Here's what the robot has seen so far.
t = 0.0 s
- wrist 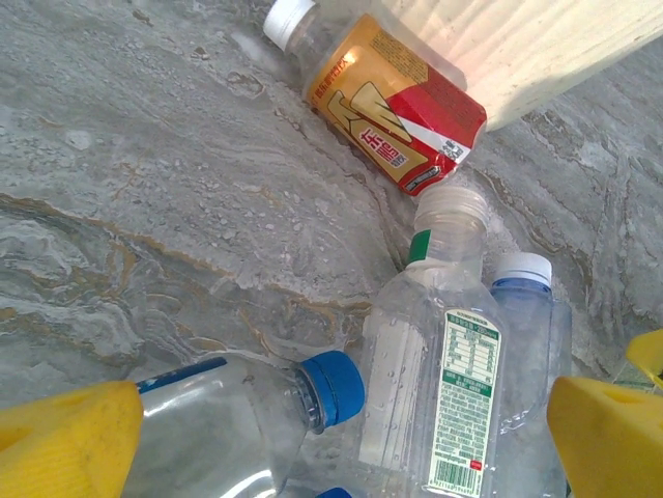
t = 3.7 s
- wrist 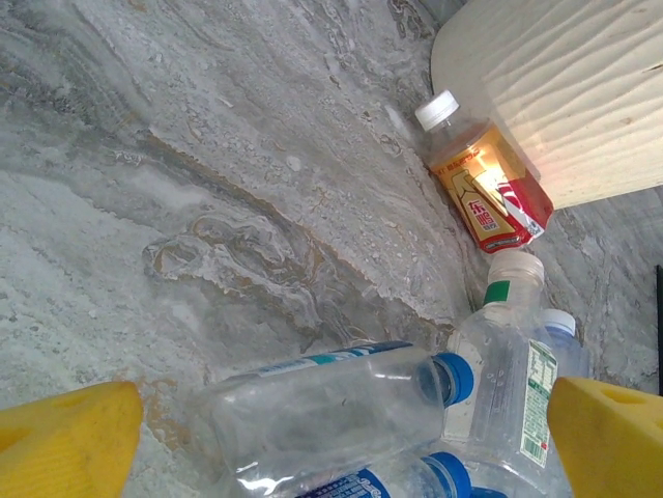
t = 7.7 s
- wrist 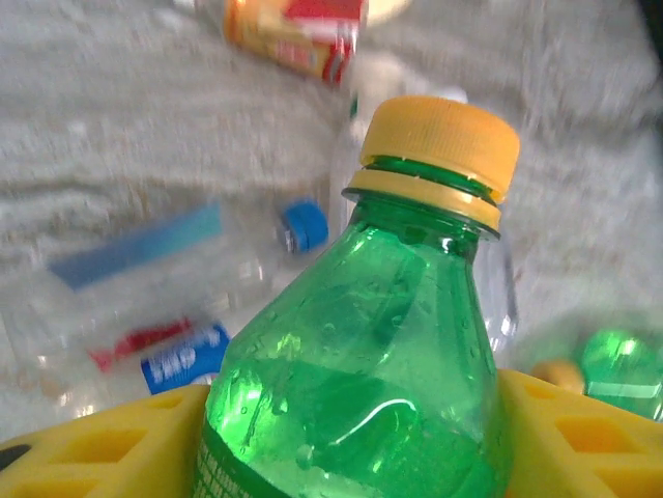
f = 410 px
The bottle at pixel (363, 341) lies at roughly 0.067 m from the camera.
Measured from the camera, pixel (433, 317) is 0.071 m away.
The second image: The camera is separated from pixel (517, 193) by 0.301 m.
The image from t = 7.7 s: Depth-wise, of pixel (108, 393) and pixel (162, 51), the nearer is pixel (108, 393).
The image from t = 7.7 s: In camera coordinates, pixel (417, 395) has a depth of 0.065 m.
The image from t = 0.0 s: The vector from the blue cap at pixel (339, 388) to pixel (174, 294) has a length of 0.088 m.
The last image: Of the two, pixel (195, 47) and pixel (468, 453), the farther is pixel (195, 47).
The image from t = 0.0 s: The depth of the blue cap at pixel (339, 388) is 0.167 m.
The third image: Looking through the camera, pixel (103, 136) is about 0.264 m away.
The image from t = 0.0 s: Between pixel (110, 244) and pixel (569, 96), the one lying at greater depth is pixel (569, 96).
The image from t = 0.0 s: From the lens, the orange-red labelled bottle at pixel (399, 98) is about 0.211 m away.
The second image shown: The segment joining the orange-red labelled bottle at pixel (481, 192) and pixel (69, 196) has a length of 0.260 m.
